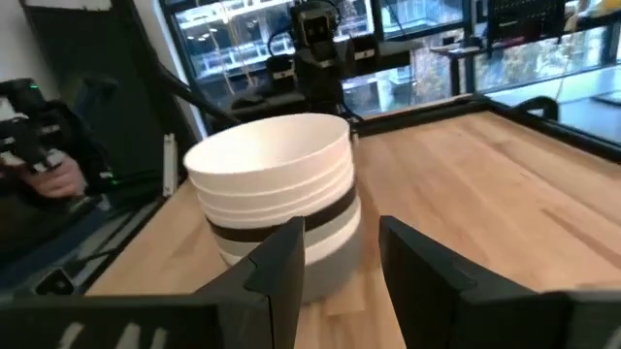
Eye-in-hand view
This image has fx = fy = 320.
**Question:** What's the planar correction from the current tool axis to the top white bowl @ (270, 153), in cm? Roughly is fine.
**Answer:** Left: 7 cm, down: 5 cm.

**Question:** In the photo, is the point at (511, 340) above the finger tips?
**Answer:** No.

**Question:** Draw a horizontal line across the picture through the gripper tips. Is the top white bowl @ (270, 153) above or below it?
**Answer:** Above.

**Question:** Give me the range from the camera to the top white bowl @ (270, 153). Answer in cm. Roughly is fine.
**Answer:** About 37 cm.

